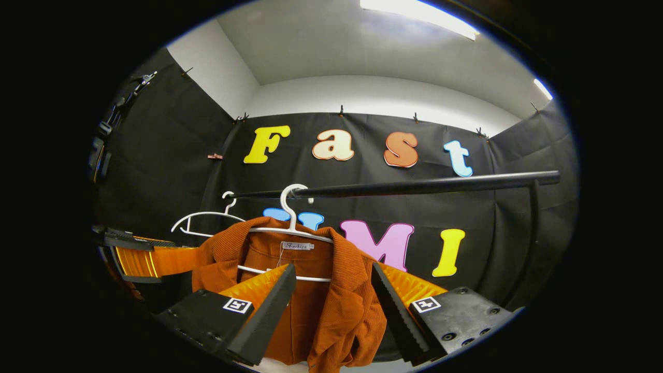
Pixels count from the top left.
The rail at (415, 185) has a depth from the camera of 167 millimeters.
Seen from the camera, pixel (383, 95) lies at a depth of 1478 millimeters.
The range from the camera to pixel (319, 220) is 760 millimeters.
Looking at pixel (315, 93) and pixel (452, 158), the one further back is pixel (315, 93).
By my estimate, pixel (435, 169) is 765 millimeters from the camera.
The range from the camera to pixel (279, 243) is 276 millimeters.
The estimated distance from pixel (319, 220) to the rail at (415, 185) is 635 millimeters.
